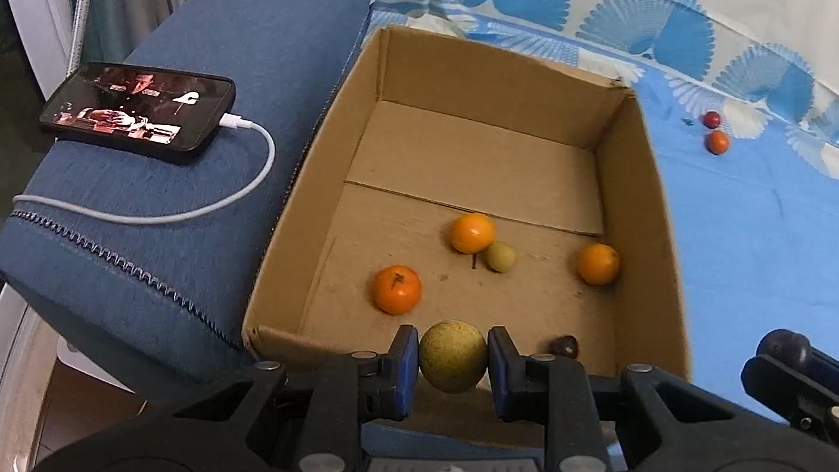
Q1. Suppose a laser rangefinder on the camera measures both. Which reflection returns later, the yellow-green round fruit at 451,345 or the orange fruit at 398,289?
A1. the orange fruit

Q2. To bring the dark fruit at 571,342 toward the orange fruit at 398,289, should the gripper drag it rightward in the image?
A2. no

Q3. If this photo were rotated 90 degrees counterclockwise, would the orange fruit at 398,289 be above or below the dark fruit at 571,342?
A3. below

